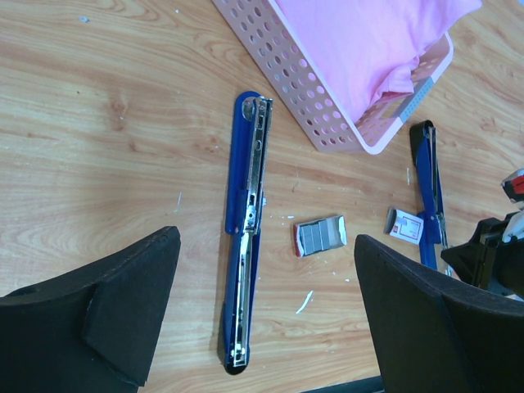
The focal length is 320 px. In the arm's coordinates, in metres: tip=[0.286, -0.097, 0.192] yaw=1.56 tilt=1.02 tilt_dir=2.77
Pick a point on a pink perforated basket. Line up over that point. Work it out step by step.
Pink perforated basket: at (257, 20)
Where the gripper would land: (172, 225)
Error right in the image ≈ 0.055 m
Error up in the image ≈ 0.192 m
Image right, in the arm's axes = (cos(yaw), sin(yaw)) = (cos(1.56), sin(1.56)) = (0.011, 1.000)
Image up, in the arm's axes = (-sin(yaw), cos(yaw)) = (-1.000, 0.011)
Move = error right * image right + error up * image up = 0.055 * (0.011, 1.000) + 0.192 * (-1.000, 0.011) = (-0.191, 0.057) m
Target = tip + move = (0.286, -0.097) + (-0.191, 0.057) = (0.095, -0.040) m
Length of the move = sqrt((-0.191)^2 + 0.057^2) = 0.199 m
Lined up to begin with (within 0.02 m)? 0.199 >= 0.02, so no
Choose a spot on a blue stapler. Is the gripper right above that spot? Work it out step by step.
Blue stapler: at (254, 110)
Where the gripper would land: (172, 225)
Error right in the image ≈ 0.071 m
Error up in the image ≈ 0.119 m
Image right, in the arm's axes = (cos(yaw), sin(yaw)) = (cos(1.56), sin(1.56)) = (0.011, 1.000)
Image up, in the arm's axes = (-sin(yaw), cos(yaw)) = (-1.000, 0.011)
Move = error right * image right + error up * image up = 0.071 * (0.011, 1.000) + 0.119 * (-1.000, 0.011) = (-0.118, 0.072) m
Target = tip + move = (0.286, -0.097) + (-0.118, 0.072) = (0.168, -0.025) m
Length of the move = sqrt((-0.118)^2 + 0.072^2) = 0.138 m
Lined up (within 0.02 m)? 0.138 >= 0.02, so no
